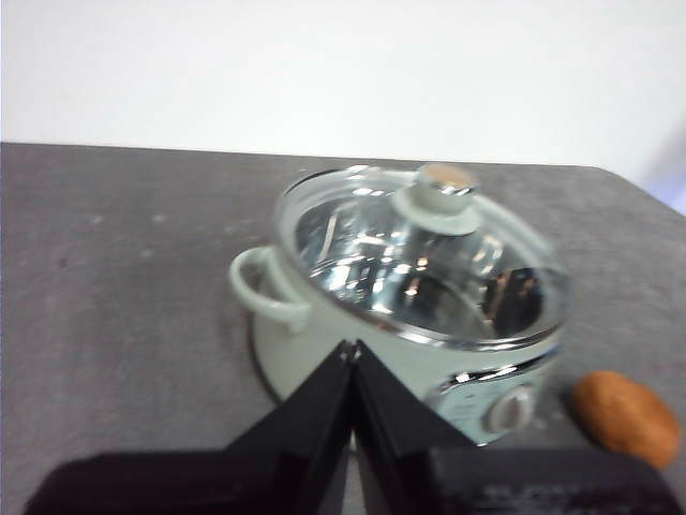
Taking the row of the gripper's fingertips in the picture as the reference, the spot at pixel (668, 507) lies below it.
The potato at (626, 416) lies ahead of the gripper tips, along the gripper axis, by 22.2cm.
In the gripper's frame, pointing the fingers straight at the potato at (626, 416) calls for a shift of 23.0cm to the right and 19.5cm down.
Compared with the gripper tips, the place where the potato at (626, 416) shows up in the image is lower.
